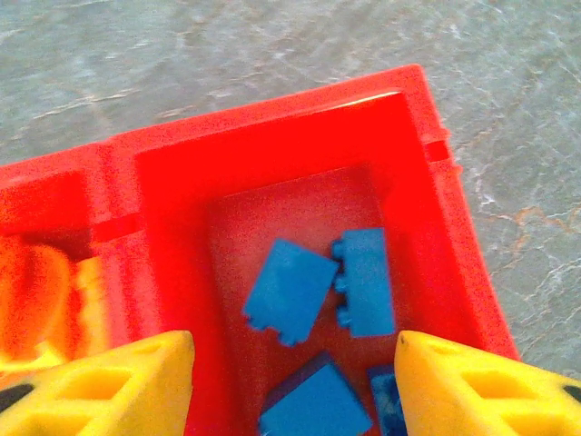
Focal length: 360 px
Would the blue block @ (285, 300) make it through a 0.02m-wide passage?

no

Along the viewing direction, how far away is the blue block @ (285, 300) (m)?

0.162

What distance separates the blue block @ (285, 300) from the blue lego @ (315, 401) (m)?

0.045

